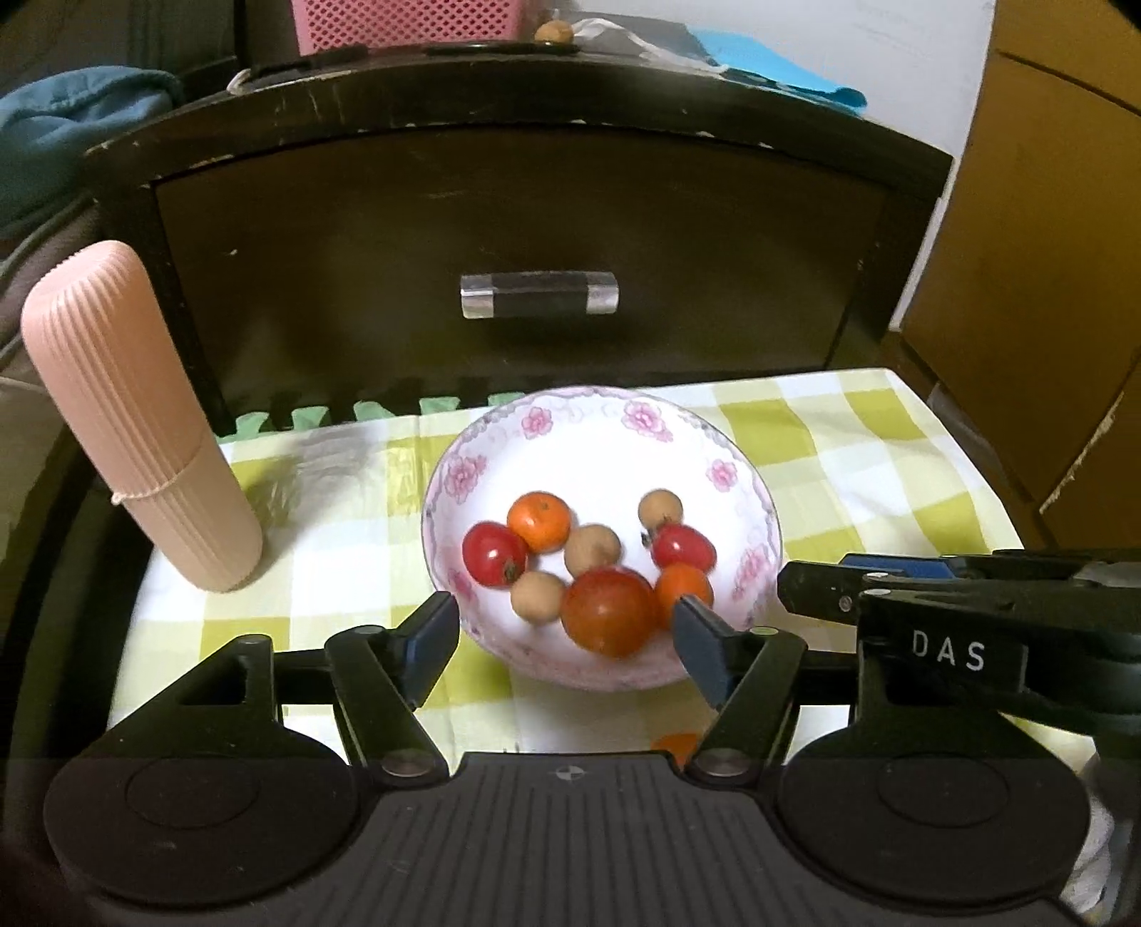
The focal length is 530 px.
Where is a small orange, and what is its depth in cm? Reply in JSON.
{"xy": [536, 516], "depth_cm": 26.3}
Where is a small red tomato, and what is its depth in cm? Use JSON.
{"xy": [493, 548], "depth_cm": 24.5}
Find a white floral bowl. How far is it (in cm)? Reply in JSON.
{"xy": [592, 446], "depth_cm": 32.3}
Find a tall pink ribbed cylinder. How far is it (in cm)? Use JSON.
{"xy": [125, 361], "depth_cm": 14.0}
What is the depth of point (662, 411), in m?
0.318
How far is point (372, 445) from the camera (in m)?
0.324
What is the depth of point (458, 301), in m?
0.304
